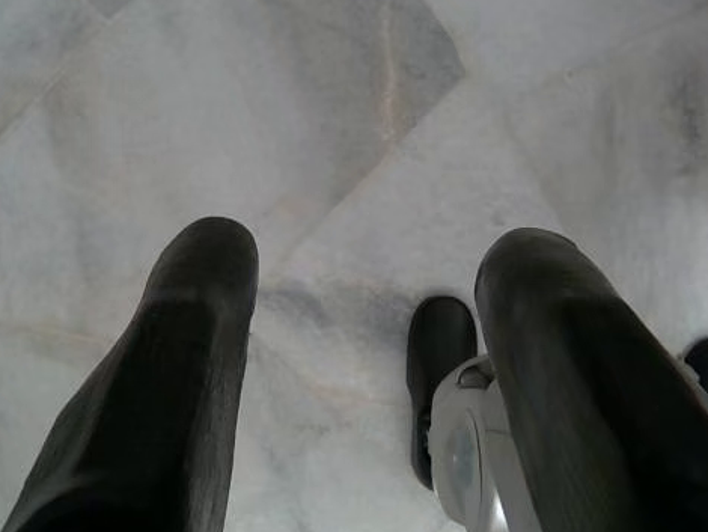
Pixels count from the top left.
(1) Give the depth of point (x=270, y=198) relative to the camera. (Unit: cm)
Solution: 66.5 cm
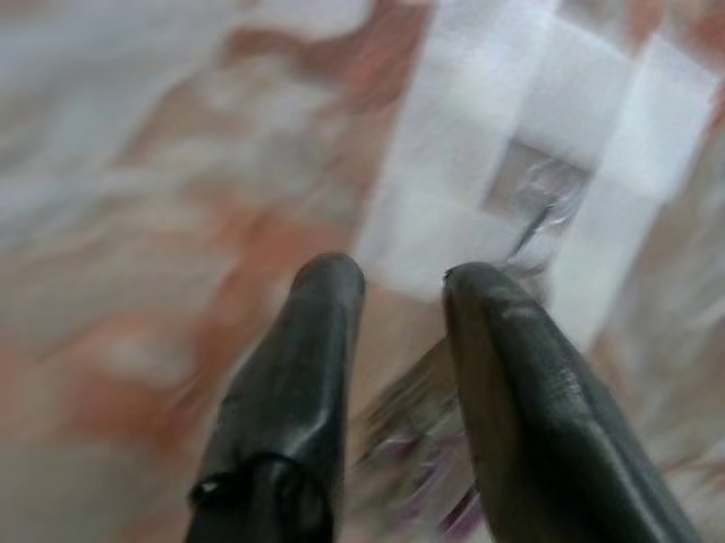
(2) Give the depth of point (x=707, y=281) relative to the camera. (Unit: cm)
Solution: 17.6 cm
